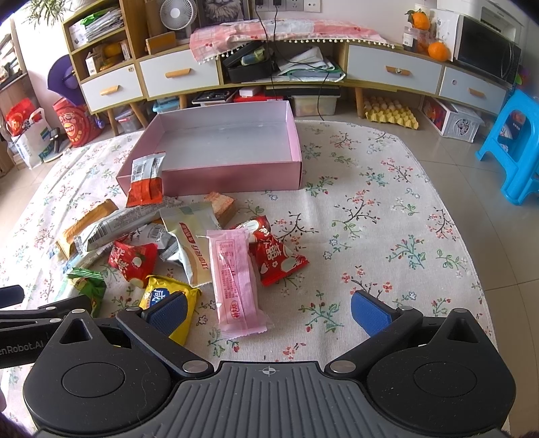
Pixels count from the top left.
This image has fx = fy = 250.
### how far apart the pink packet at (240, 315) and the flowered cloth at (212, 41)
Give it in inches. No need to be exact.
41 inches.

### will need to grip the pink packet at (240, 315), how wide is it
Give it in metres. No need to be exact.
0.04 metres.

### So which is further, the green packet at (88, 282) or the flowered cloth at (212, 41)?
The flowered cloth.

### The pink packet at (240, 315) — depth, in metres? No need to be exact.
0.20 metres.

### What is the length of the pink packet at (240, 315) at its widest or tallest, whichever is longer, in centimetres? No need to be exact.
9 centimetres.

